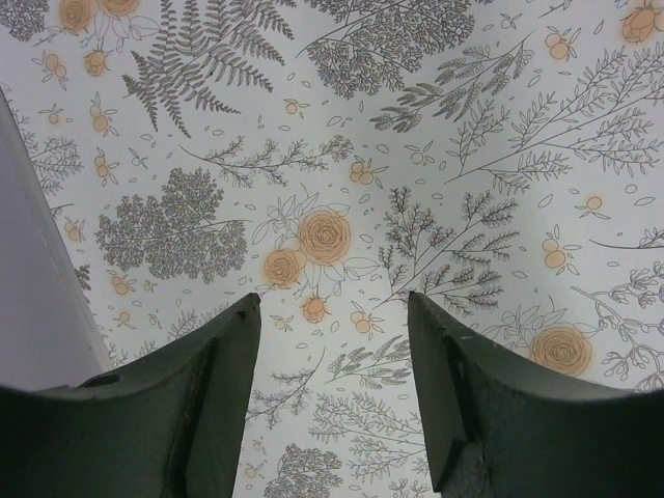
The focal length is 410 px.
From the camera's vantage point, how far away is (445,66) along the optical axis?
0.859 ft

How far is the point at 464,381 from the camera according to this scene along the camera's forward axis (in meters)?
0.084

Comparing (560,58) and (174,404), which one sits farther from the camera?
(560,58)

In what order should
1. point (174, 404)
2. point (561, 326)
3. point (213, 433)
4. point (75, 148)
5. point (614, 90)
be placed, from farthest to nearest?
1. point (75, 148)
2. point (561, 326)
3. point (614, 90)
4. point (213, 433)
5. point (174, 404)

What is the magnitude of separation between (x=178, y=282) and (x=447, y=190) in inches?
8.53

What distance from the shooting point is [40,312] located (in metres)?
0.363

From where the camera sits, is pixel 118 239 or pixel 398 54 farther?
pixel 118 239

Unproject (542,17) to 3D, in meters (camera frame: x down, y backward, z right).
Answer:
(-0.143, -0.247, 0.125)

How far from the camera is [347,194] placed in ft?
0.941

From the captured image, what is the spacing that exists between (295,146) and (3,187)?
274 mm

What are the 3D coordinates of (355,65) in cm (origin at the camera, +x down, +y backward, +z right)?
(-12.4, -27.2, 1.2)

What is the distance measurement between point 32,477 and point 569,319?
0.971 ft

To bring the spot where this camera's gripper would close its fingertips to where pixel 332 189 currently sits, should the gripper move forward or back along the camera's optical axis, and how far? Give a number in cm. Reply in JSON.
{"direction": "forward", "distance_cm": 13.9}

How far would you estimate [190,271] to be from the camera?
1.047 ft

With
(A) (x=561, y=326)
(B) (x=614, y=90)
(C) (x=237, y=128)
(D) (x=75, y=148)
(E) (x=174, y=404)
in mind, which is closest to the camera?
(E) (x=174, y=404)

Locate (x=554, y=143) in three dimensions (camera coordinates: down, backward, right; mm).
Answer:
(-68, -257, 138)

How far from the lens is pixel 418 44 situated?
0.862 feet

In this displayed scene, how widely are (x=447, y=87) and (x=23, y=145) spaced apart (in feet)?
1.136

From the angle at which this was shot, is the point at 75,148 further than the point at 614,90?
Yes

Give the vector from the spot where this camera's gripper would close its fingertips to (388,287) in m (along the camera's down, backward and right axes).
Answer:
(0.007, -0.142, 0.038)

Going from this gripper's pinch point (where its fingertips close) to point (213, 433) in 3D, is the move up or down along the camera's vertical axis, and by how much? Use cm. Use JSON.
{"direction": "down", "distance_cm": 2.2}

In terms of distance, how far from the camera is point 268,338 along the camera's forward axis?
315mm

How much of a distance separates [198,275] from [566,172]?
10.70 inches

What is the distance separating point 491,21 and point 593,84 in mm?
74

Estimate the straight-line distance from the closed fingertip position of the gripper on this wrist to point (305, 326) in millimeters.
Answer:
165

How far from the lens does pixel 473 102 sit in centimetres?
26.2

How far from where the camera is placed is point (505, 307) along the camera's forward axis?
0.912ft
